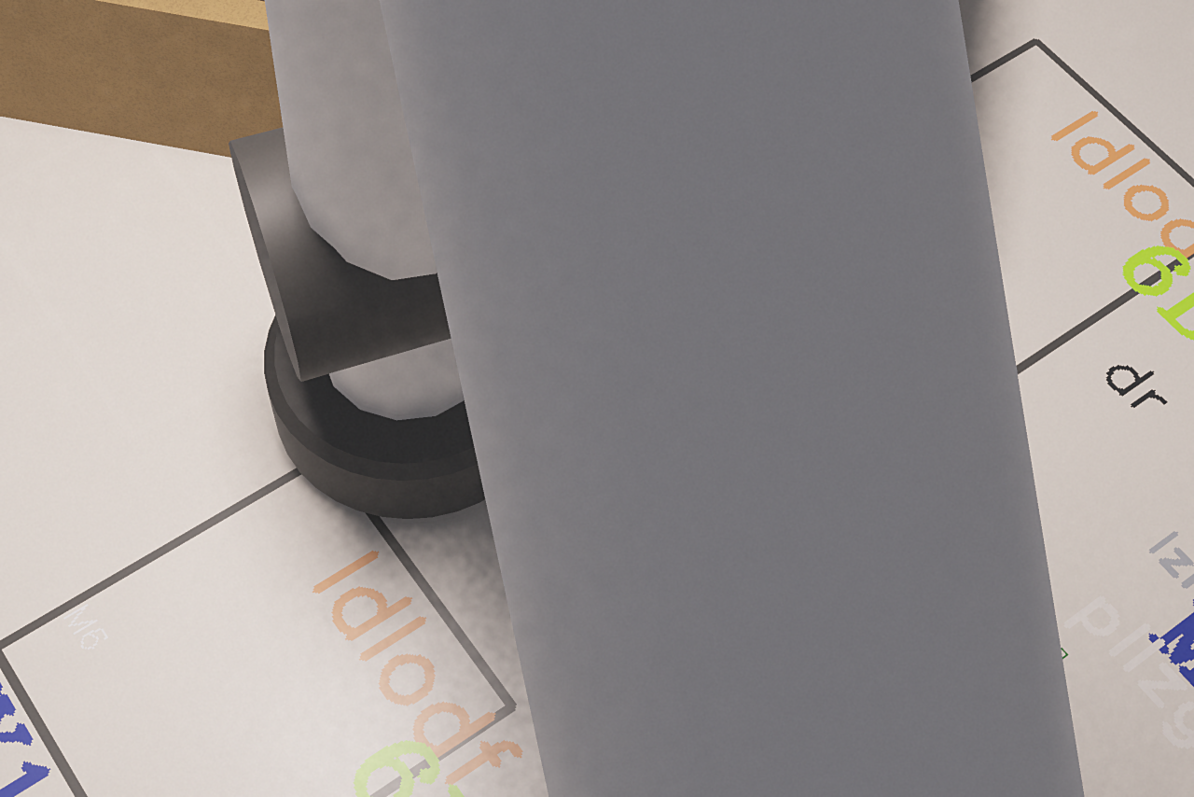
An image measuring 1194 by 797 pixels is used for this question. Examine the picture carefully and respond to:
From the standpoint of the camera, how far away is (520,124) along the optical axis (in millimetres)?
149

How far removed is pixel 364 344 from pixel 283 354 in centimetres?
8.3

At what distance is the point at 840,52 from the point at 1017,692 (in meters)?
0.063

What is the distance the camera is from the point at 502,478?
0.543 ft

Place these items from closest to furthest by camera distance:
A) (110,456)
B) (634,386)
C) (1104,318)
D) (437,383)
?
(634,386)
(437,383)
(110,456)
(1104,318)

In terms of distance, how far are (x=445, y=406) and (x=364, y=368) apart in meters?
0.034

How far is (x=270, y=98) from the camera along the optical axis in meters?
0.604

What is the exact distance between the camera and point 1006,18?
689 mm

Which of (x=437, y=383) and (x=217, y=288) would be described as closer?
(x=437, y=383)

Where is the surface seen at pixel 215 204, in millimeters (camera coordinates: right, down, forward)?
(-141, -72, 627)

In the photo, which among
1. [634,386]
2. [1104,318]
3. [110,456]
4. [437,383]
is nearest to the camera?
[634,386]

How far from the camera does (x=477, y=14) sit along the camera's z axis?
0.149 metres

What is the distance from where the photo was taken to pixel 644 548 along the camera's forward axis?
6.01 inches

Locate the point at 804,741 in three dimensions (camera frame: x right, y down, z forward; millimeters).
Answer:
(19, 31, 153)

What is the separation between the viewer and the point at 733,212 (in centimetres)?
14.5

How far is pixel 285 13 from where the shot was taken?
362mm

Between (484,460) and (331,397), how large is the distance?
0.385m

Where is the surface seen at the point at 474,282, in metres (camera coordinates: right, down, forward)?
(-0.012, -0.011, 0.159)

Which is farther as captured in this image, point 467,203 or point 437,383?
point 437,383

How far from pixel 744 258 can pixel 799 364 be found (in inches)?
0.42

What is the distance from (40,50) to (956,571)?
1.726 ft

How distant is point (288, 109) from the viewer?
410 millimetres

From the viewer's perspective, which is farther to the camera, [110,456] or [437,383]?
[110,456]
